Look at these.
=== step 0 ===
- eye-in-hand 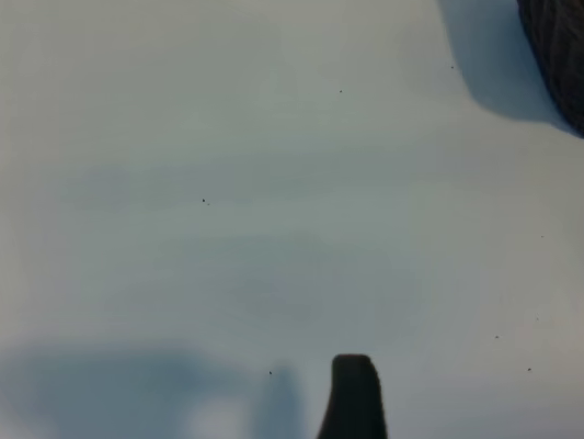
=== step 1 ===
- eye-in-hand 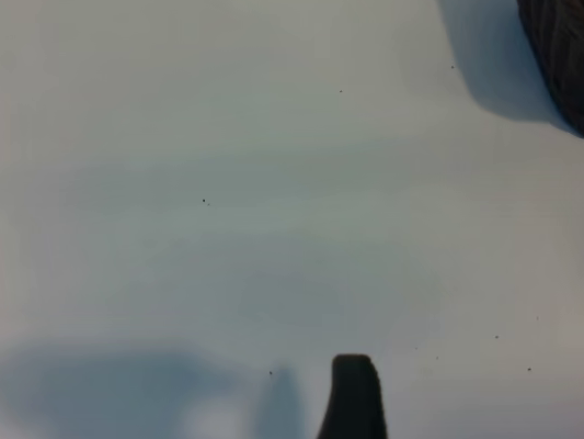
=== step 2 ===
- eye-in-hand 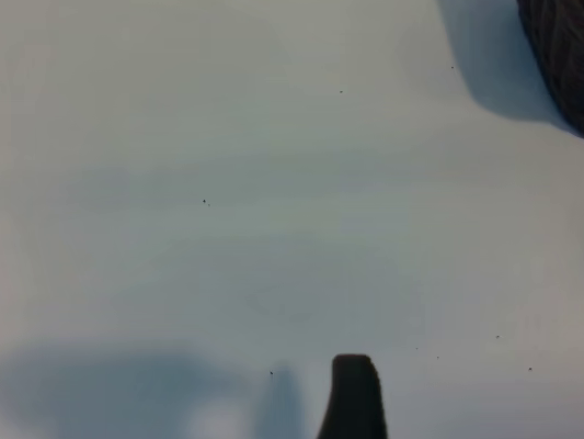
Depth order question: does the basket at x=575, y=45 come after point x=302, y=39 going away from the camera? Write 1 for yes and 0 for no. 0
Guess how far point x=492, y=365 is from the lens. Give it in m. 0.280 m.
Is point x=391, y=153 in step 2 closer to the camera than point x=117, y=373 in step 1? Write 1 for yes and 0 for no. 0
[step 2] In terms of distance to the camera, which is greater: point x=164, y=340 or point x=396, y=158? Point x=396, y=158.
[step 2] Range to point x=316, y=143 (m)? 0.334 m.
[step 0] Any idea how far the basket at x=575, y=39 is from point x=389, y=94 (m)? 0.103 m.
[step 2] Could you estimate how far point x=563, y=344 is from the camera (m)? 0.286 m.
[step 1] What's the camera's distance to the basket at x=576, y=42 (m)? 0.297 m.
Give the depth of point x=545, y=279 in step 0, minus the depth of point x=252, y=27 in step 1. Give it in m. -0.074 m.
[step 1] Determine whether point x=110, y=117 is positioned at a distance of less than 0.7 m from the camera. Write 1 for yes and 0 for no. 1
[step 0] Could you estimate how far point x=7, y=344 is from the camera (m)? 0.281 m.
